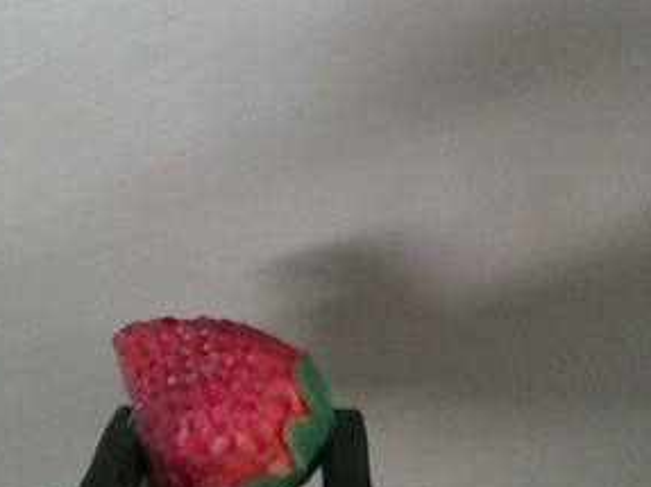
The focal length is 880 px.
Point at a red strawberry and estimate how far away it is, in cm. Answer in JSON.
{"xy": [232, 404], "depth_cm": 13.8}
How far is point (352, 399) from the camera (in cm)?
20.8
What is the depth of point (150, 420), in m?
0.140
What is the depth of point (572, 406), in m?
0.200
